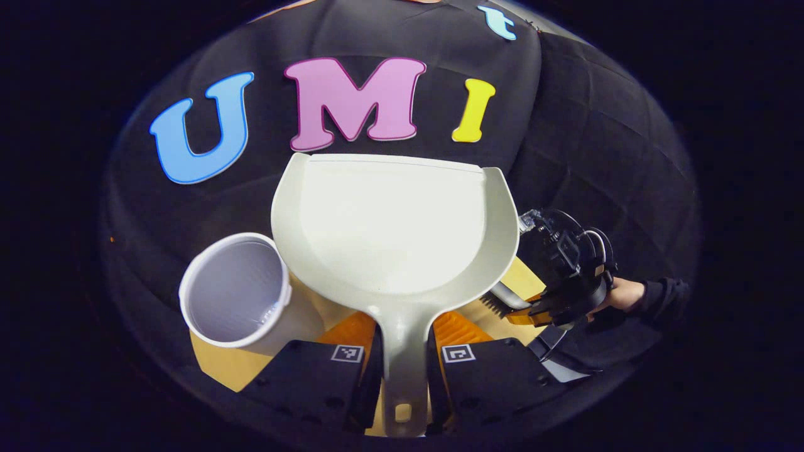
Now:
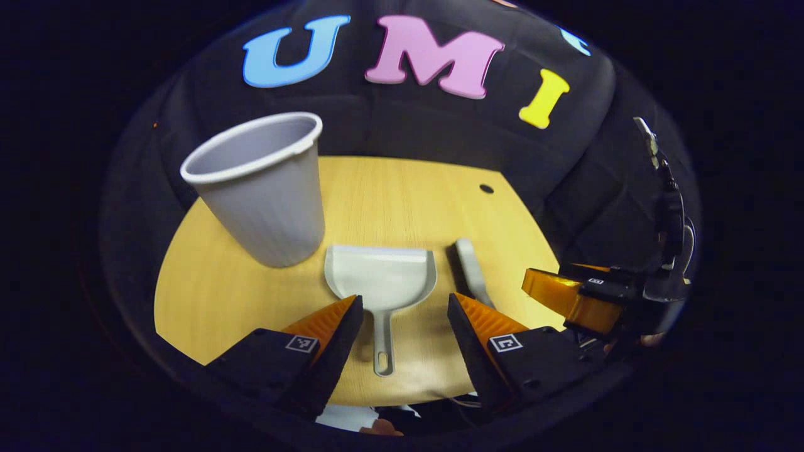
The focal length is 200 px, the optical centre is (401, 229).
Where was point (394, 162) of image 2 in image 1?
hidden
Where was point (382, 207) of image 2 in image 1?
hidden
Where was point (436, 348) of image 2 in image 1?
hidden
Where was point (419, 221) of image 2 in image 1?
hidden
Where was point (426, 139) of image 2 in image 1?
hidden
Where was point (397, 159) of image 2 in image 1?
hidden
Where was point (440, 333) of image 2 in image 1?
hidden
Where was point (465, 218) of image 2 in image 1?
hidden
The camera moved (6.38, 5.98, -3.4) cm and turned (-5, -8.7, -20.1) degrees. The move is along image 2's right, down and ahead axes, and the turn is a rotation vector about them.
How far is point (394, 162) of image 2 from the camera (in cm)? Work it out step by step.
Same point in image 1: hidden, so can't triangulate
Depth ≈ 40.2 cm
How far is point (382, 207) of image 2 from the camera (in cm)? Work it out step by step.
Same point in image 1: hidden, so can't triangulate
Depth ≈ 30.7 cm
